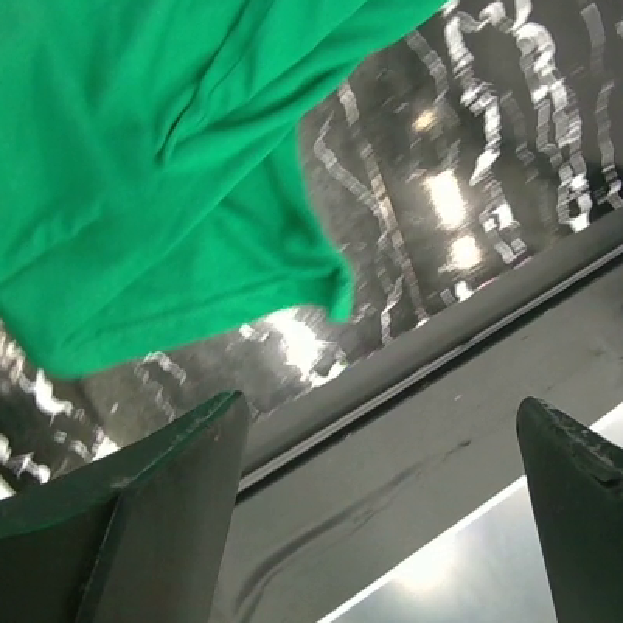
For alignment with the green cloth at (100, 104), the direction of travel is left.
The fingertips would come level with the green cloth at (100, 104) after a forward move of 15.4 centimeters.
